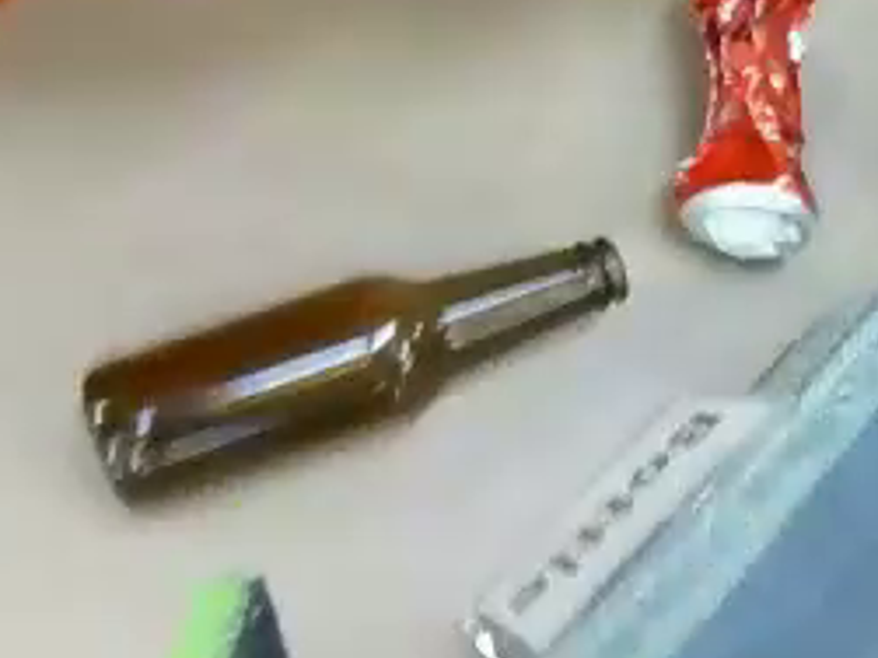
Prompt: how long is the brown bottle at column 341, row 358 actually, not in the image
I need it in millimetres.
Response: 194 millimetres or so.

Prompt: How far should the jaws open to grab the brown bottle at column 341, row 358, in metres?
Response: About 0.047 metres.

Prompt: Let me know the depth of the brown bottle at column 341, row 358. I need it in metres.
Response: Around 0.419 metres.

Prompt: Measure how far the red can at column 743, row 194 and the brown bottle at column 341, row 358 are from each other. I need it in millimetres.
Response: It comes to 157 millimetres.

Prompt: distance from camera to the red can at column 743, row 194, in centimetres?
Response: Roughly 46.3 centimetres from the viewpoint.

